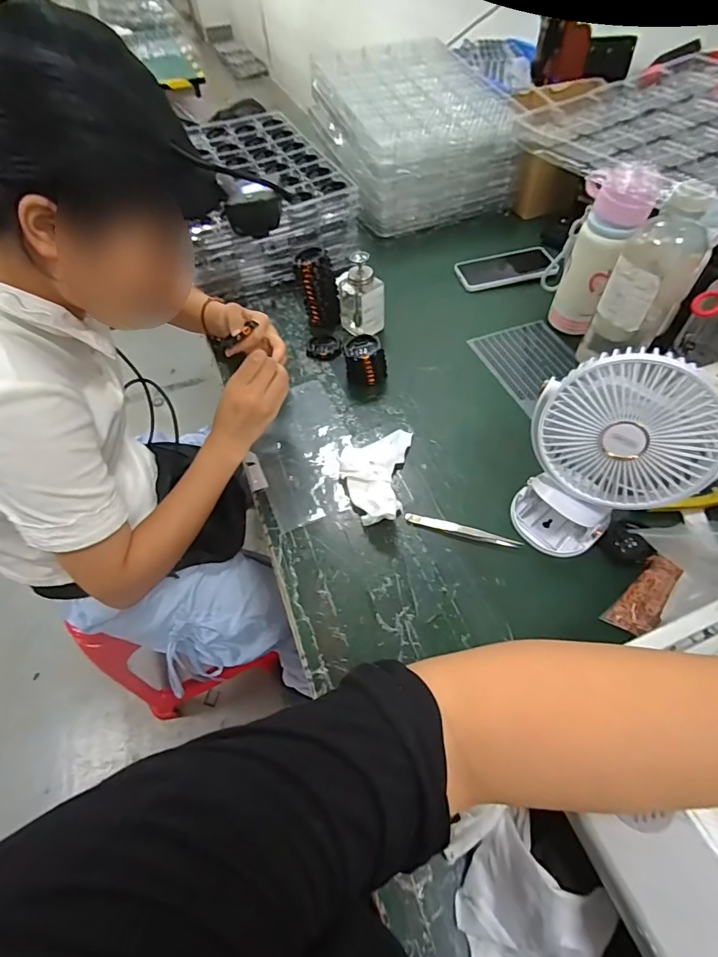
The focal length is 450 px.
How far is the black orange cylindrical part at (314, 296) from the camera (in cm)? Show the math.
Opposite edges: (307, 248), (330, 334)
Physical size across the line of sight ~ 14.0 cm
Apparent size = sqrt((330 - 307)**2 + (334 - 248)**2) = 89 px
Depth = focal length * physical size / apparent size = 450 * 14.0 / 89 = 70.8 cm
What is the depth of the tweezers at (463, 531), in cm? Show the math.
Opposite edges: (403, 516), (521, 547)
Physical size across the line of sight ~ 13.6 cm
Apparent size = sqrt((521 - 403)**2 + (547 - 516)**2) = 122 px
Depth = focal length * physical size / apparent size = 450 * 13.6 / 122 = 50.2 cm
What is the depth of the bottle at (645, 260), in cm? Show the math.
Opposite edges: (694, 181), (586, 360)
Physical size across the line of sight ~ 25.6 cm
Apparent size = sqrt((694 - 586)**2 + (360 - 181)**2) = 209 px
Depth = focal length * physical size / apparent size = 450 * 25.6 / 209 = 55.1 cm
